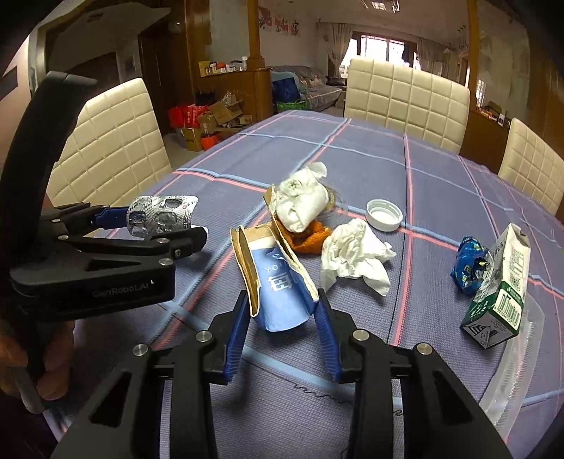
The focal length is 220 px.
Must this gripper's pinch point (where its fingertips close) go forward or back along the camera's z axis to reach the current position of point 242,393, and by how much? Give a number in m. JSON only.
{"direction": "back", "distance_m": 0.024}

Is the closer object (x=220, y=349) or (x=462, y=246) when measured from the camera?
(x=220, y=349)

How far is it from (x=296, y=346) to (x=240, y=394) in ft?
0.157

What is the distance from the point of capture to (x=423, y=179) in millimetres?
272

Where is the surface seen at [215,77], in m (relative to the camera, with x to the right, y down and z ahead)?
(-0.736, -1.807, 1.835)

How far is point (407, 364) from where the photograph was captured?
0.063m

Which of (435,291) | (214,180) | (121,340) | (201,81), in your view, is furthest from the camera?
(201,81)

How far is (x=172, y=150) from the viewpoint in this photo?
2.340 metres

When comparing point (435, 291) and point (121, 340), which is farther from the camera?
point (435, 291)

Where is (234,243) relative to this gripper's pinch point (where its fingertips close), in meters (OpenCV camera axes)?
(-0.034, -0.034, 0.017)

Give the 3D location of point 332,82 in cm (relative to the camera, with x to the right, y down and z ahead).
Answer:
(128.6, -396.9, 429.8)

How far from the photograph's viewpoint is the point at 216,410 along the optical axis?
9.6 centimetres

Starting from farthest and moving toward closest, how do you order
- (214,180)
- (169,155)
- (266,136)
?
(169,155) > (266,136) > (214,180)

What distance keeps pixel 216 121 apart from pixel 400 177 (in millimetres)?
2265

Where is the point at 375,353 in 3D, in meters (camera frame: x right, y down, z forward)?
(0.034, 0.041, 0.065)

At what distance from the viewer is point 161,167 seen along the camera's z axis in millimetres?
578

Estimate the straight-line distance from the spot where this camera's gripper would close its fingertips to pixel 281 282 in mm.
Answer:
12

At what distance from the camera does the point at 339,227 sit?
0.557 feet

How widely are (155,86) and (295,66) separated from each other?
281.1 centimetres

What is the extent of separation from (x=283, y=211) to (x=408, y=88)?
61.1cm

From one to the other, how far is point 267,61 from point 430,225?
4075 millimetres

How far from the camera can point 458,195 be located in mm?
248

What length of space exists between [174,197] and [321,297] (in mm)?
132

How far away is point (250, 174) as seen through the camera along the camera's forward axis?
27.5 cm

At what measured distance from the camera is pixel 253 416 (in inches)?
3.74

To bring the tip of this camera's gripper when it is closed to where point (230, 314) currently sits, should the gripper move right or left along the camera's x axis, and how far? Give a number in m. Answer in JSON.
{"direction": "left", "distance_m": 0.025}

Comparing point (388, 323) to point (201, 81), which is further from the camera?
point (201, 81)
